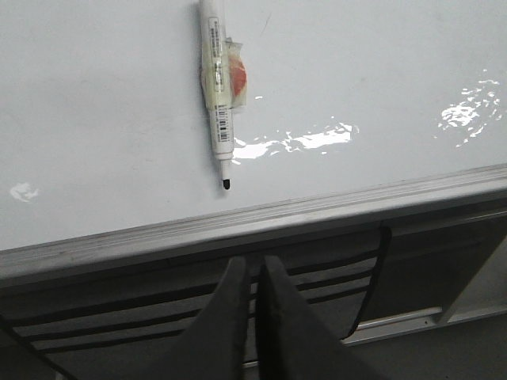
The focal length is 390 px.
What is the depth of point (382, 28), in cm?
27.9
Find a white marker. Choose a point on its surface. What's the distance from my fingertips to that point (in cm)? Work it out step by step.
Where the fingertips would meet: at (252, 285), depth: about 11.6 cm
White marker: at (215, 58), depth: about 24.1 cm
Forward = object depth - fingertip depth = 24.1 - 11.6 = 12.5 cm
Right of the fingertips: about -2.3 cm
Down from the fingertips: about -10.4 cm
Distance = sqrt(forward^2 + right^2 + down^2) = sqrt(12.5^2 + (-2.3)^2 + (-10.4)^2) = 16.4 cm
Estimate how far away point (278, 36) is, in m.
0.270
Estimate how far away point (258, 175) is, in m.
0.280
